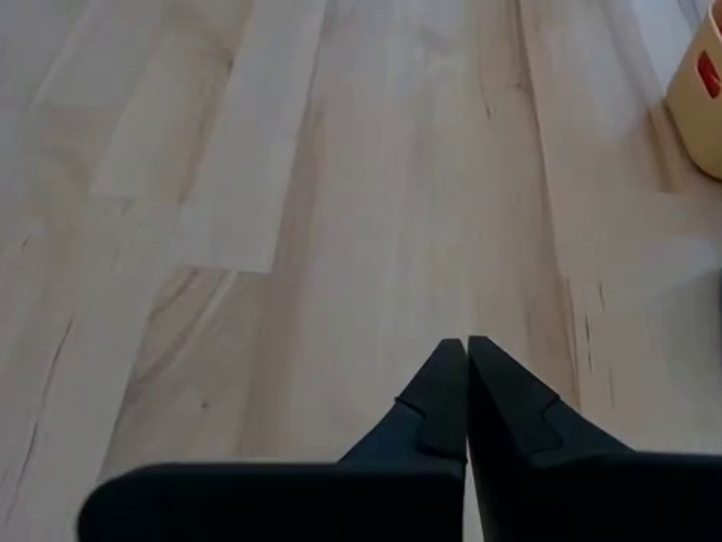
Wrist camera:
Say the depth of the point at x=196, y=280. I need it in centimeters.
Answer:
Depth: 22.3 centimeters.
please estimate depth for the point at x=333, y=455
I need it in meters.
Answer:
0.189 meters, roughly.
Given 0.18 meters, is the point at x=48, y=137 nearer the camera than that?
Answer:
nope
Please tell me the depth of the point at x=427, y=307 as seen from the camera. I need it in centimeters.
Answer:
It's 22.3 centimeters away.
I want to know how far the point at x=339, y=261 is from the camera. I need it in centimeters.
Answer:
Approximately 23.3 centimeters.
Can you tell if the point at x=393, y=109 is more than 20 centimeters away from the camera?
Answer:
yep
